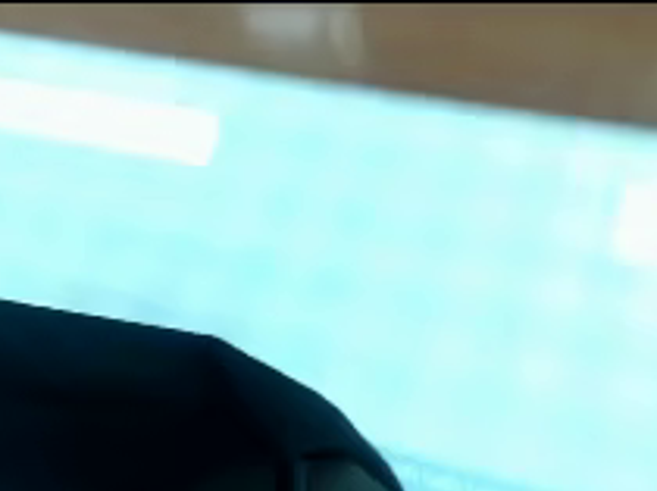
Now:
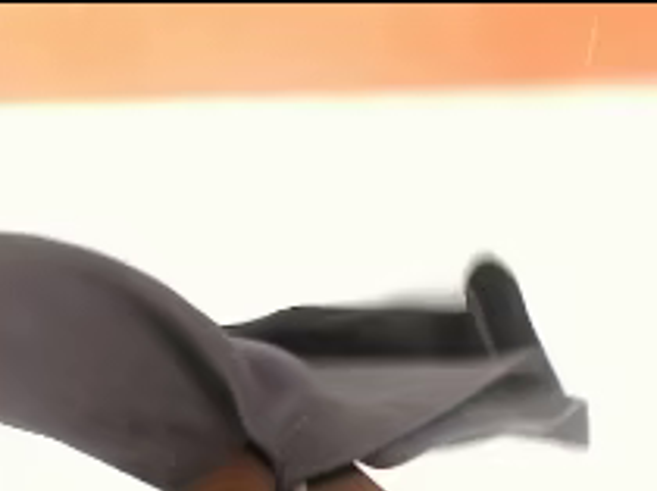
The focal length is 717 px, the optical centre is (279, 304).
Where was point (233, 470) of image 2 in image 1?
on the gripper
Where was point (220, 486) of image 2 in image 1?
on the gripper
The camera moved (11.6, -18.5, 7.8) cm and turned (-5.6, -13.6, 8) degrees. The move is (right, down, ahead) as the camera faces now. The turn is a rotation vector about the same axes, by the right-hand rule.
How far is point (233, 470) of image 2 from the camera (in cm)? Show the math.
Match in image 1: it moves with the camera, so can't triangulate
Depth ≈ 16.0 cm
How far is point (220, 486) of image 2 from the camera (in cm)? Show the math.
Match in image 1: it moves with the camera, so can't triangulate
Depth ≈ 15.0 cm
